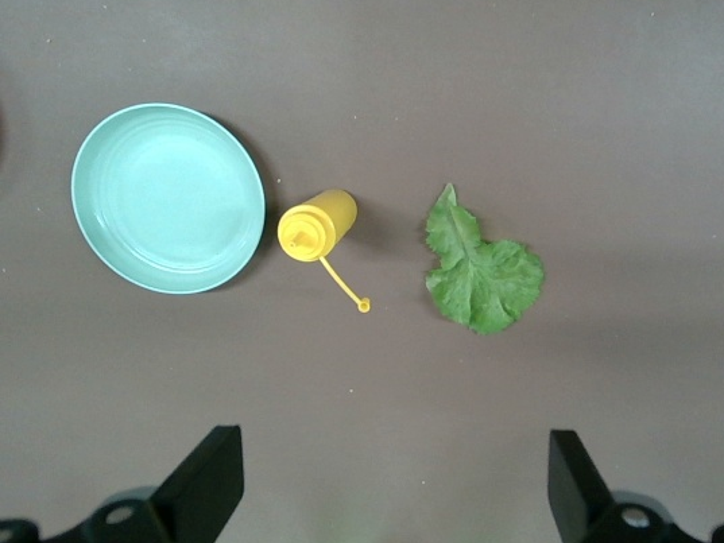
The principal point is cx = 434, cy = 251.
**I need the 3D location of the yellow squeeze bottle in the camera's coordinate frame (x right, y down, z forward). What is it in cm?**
[-9.6, -2.1, 41.2]

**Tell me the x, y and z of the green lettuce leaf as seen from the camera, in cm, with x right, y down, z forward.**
[5.3, 3.5, 57.2]

